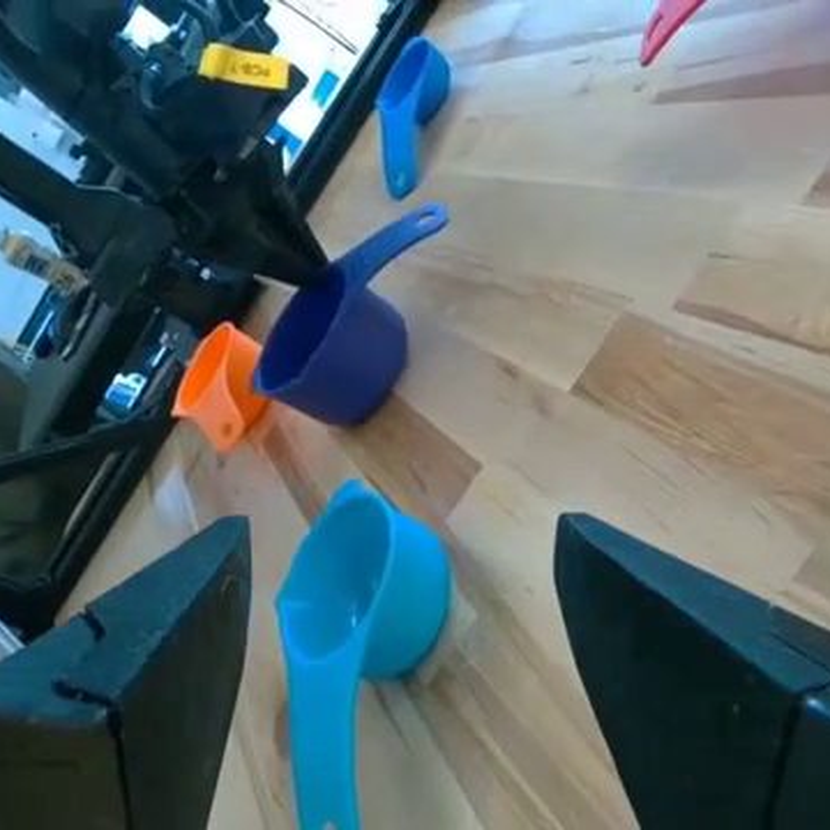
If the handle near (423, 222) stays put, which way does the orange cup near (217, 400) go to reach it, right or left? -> Right.
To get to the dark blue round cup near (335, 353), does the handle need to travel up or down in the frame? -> Down.
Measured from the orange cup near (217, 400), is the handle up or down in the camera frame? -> Up.
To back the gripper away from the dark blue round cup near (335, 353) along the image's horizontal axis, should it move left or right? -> Right.
